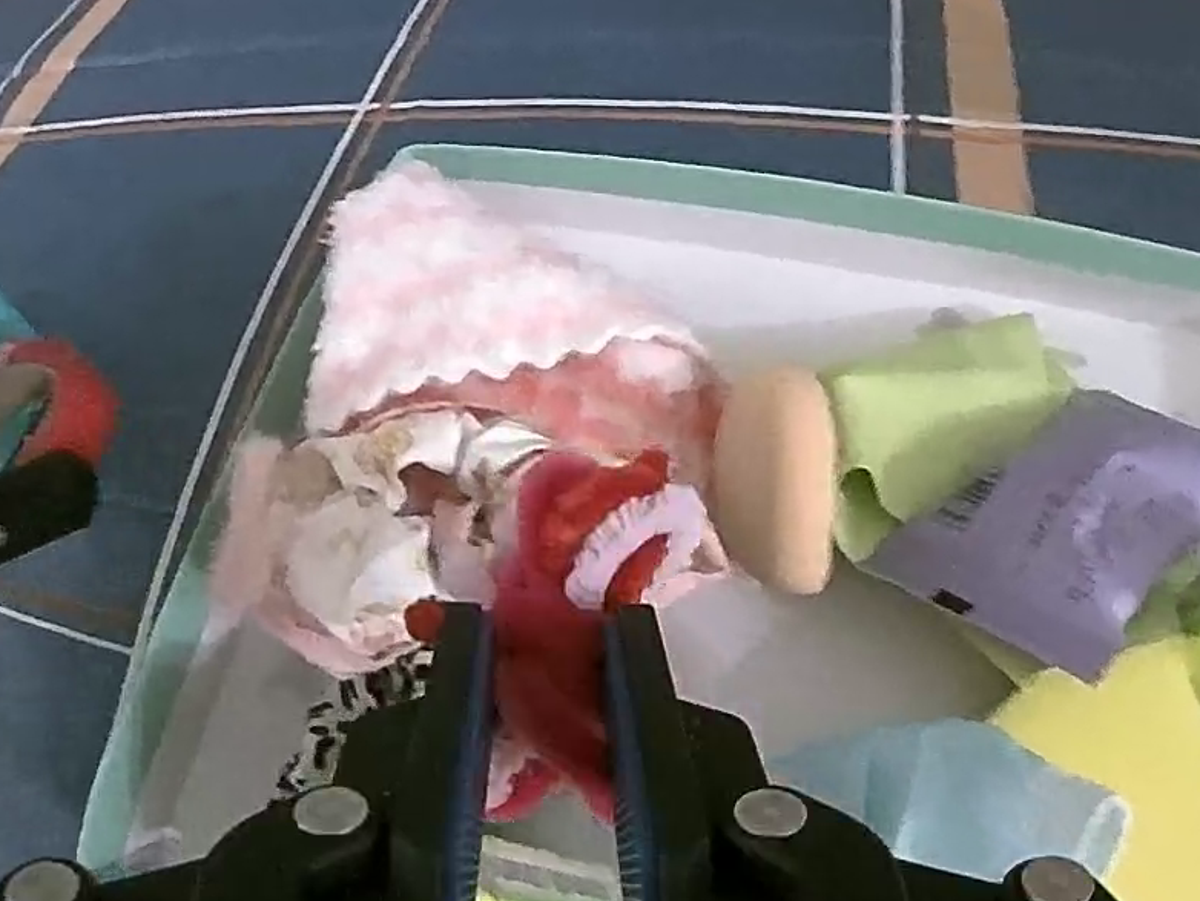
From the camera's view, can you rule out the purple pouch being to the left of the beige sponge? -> Yes.
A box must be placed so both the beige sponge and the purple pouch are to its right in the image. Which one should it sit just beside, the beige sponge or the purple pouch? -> The beige sponge.
